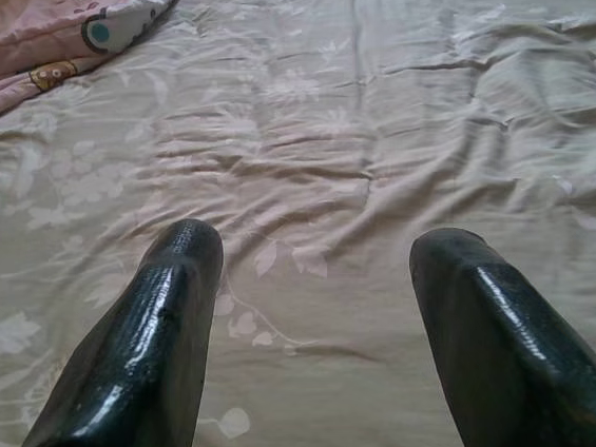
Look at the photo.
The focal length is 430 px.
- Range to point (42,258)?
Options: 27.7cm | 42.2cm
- 42.2cm
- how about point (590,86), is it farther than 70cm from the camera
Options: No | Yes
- No
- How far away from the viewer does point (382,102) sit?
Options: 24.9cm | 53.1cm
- 53.1cm
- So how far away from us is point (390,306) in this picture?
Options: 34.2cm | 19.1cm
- 34.2cm
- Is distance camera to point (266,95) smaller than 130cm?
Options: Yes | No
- Yes
